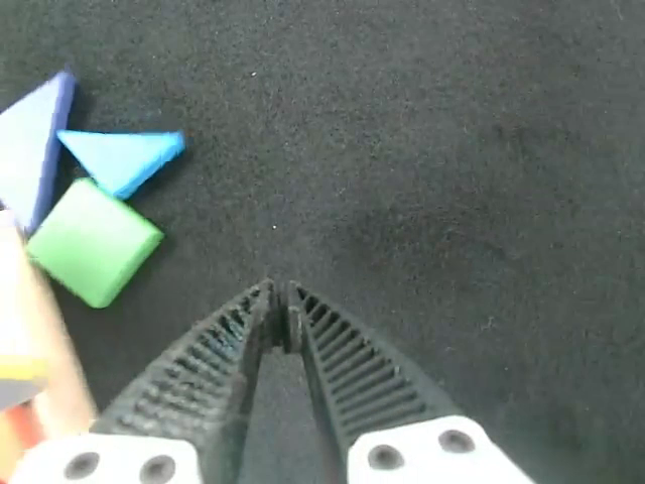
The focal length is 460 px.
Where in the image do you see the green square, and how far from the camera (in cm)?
(96, 242), 17.4 cm

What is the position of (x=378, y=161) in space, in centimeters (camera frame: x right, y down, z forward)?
(2.4, -2.9, 17.9)

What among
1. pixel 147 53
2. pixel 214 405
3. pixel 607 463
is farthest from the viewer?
pixel 147 53

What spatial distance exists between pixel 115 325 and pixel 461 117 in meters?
0.16

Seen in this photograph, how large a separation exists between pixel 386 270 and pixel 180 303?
80 mm

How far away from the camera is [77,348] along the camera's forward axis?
176 mm

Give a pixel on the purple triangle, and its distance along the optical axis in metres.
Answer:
(35, 151), 0.182 metres

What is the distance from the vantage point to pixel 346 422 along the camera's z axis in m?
0.08

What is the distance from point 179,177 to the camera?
0.18m

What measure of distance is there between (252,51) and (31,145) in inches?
3.75

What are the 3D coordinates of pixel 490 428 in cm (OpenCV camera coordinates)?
(6.3, 7.0, 16.7)

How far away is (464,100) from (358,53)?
46mm

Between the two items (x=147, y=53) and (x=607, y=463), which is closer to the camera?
(x=607, y=463)

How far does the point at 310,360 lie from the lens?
0.10m

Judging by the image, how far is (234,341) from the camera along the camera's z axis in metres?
0.10

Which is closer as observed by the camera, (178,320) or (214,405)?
(214,405)

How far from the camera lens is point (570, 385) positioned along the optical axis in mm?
167

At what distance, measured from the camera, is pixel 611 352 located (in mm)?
168

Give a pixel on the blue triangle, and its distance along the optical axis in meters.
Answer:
(126, 156), 0.179 meters

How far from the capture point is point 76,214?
0.17 m
